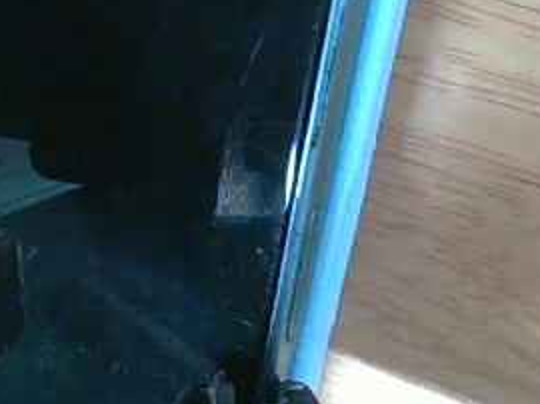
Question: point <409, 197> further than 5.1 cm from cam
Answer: yes

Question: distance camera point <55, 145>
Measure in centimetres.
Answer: 10.4 cm

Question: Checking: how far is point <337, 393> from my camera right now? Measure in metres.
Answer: 0.113 m

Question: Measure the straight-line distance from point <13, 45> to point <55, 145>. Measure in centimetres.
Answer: 1.4 cm

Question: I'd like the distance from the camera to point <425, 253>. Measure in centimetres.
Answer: 10.0 cm

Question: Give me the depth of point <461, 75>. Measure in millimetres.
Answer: 90 mm

